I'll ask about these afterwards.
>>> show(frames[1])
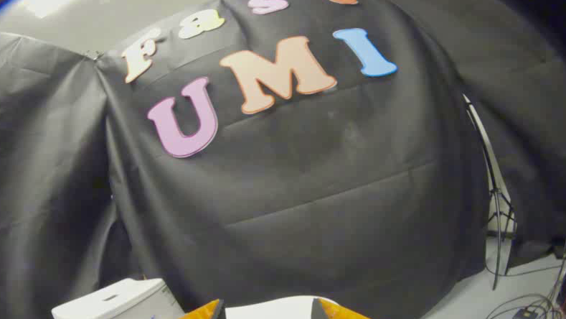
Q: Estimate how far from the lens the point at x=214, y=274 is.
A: The camera sees the point at x=214, y=274 at a depth of 67.7 cm.
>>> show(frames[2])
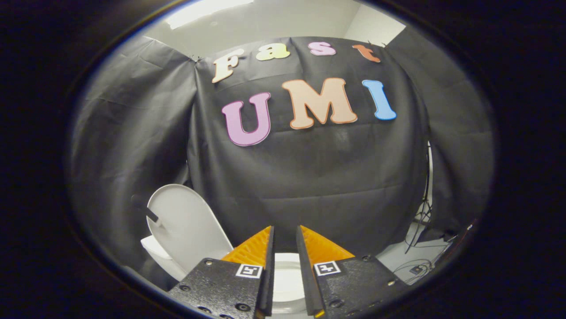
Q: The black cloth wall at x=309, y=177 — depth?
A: The black cloth wall at x=309, y=177 lies at roughly 64.0 cm from the camera.
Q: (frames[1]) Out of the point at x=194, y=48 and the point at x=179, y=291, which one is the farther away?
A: Comparing how far the point at x=194, y=48 and the point at x=179, y=291 are from the camera, the farther is the point at x=194, y=48.
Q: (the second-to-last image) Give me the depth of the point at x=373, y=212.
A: The point at x=373, y=212 sits 64.7 cm from the camera.
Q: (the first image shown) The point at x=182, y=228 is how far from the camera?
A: The photo places the point at x=182, y=228 at a depth of 73.2 cm.
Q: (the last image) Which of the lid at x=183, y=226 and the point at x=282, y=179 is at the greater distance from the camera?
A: In terms of distance to the camera, between the lid at x=183, y=226 and the point at x=282, y=179 the larger belongs to the point at x=282, y=179.
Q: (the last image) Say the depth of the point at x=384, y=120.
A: Along the camera's viewing axis, the point at x=384, y=120 is 59.5 cm out.
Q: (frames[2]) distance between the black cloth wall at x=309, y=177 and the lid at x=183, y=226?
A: The lid at x=183, y=226 lies at a distance from the black cloth wall at x=309, y=177 of about 59.1 cm.
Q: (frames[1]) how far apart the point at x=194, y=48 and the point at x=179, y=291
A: A string stretched from the point at x=194, y=48 to the point at x=179, y=291 would measure 121.3 cm.
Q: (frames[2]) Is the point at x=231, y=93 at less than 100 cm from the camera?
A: Yes.
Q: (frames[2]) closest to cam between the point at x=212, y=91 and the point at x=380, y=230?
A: Measured from the camera, the closer of the point at x=212, y=91 and the point at x=380, y=230 is the point at x=380, y=230.
